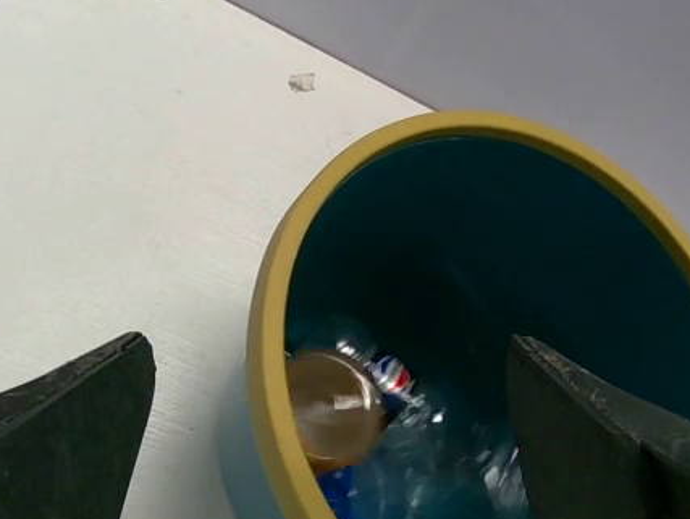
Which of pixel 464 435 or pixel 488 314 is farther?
pixel 464 435

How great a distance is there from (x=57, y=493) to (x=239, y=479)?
377 millimetres

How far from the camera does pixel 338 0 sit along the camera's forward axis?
24.08 inches

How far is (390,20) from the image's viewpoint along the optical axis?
611 mm

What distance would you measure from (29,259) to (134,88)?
0.19 metres

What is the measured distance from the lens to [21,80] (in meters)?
0.54

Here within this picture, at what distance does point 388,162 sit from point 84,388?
0.704 ft

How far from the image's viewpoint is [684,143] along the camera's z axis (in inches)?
24.56

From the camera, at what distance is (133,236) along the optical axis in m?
0.52

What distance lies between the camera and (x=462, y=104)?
2.192 ft

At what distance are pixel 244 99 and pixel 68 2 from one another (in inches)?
7.11

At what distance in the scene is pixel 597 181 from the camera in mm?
333

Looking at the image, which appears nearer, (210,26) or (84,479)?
(84,479)

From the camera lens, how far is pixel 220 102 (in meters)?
0.60

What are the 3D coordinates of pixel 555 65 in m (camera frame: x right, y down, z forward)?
(0.198, -0.182, 0.597)

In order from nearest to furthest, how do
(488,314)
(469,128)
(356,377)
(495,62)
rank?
(469,128)
(356,377)
(488,314)
(495,62)

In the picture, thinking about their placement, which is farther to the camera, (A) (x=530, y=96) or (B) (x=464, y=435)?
(A) (x=530, y=96)

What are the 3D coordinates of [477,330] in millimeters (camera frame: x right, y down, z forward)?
(95, 51, 455)

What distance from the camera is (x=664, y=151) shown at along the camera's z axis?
2.092ft

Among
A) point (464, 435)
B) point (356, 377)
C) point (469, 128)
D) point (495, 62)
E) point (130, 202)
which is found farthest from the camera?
point (495, 62)

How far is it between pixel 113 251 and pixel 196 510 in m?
0.21

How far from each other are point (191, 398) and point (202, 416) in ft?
0.05

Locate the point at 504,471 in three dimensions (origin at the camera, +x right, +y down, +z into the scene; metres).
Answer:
(0.114, 0.151, 0.447)
